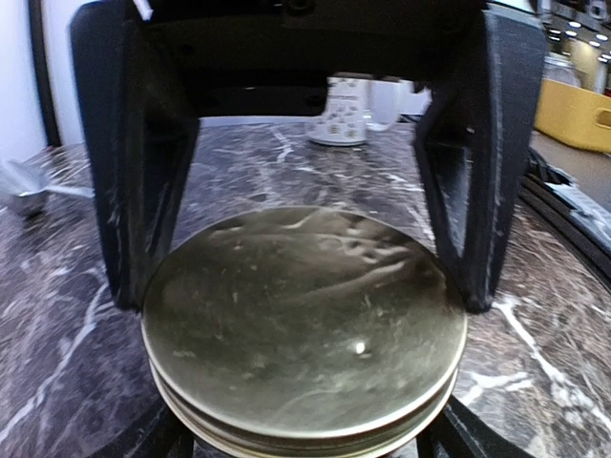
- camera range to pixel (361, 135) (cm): 39.1
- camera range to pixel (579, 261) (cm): 18.3
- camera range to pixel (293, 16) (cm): 7.2
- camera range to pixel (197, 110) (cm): 11.5
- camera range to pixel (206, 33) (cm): 8.1
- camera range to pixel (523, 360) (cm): 12.3
